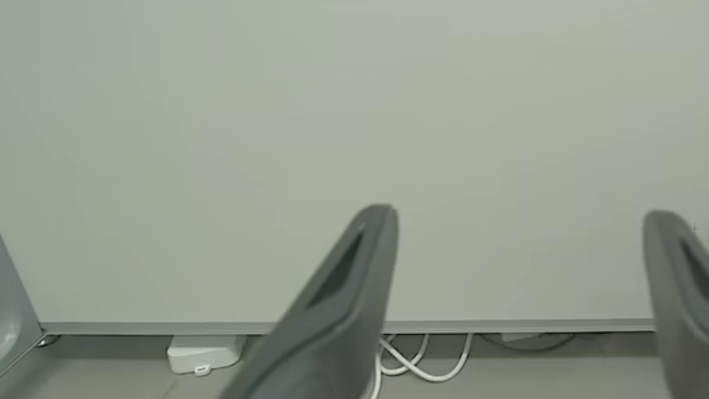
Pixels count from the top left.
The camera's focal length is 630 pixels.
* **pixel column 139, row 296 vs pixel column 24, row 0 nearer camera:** pixel column 24, row 0
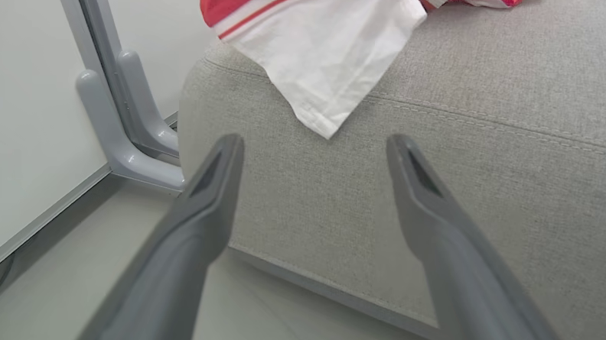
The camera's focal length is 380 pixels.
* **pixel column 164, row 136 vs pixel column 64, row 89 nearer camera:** pixel column 64, row 89
